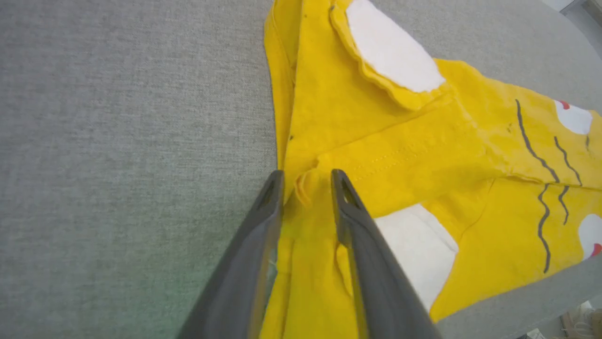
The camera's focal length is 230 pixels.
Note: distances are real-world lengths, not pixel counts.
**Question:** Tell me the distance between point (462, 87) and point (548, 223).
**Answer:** 12.6 cm

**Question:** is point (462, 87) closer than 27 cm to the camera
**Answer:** Yes

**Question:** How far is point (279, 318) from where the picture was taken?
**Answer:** 9.9 cm

